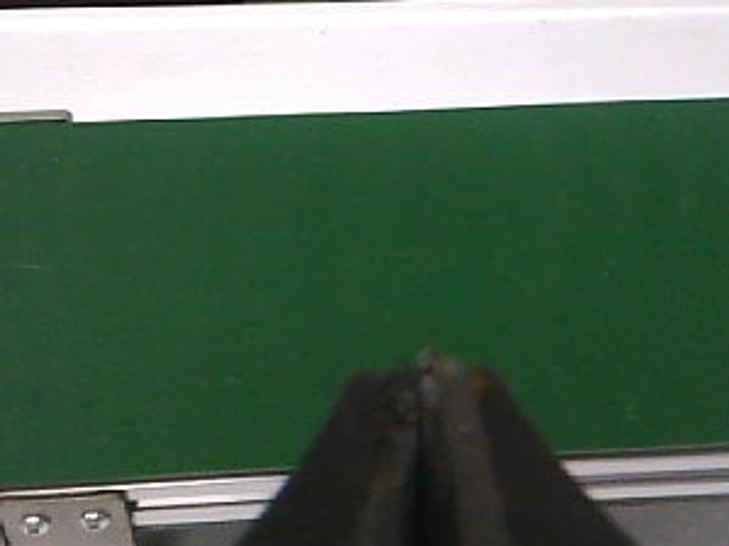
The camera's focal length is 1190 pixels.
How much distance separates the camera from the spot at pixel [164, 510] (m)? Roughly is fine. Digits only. 0.34
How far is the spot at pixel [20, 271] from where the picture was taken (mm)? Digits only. 382
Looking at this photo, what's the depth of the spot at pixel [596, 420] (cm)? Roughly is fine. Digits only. 34
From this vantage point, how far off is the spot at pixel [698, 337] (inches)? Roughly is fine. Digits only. 14
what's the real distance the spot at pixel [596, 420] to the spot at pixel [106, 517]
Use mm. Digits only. 137
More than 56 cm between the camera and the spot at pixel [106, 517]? no
